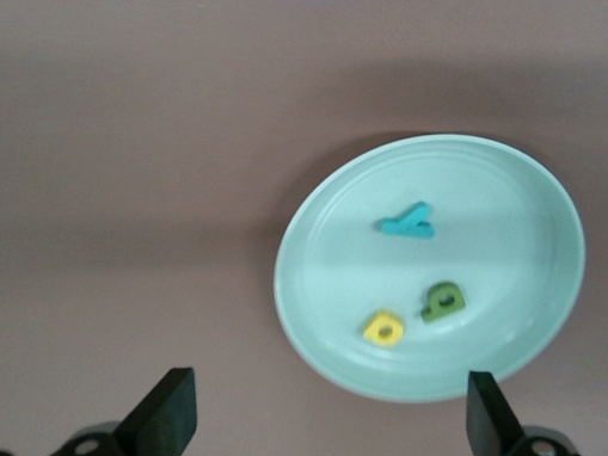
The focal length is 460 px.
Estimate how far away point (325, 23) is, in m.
0.25
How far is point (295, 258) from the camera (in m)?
0.29
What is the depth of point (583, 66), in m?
0.27
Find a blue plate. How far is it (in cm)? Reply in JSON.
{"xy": [489, 222], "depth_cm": 30.1}
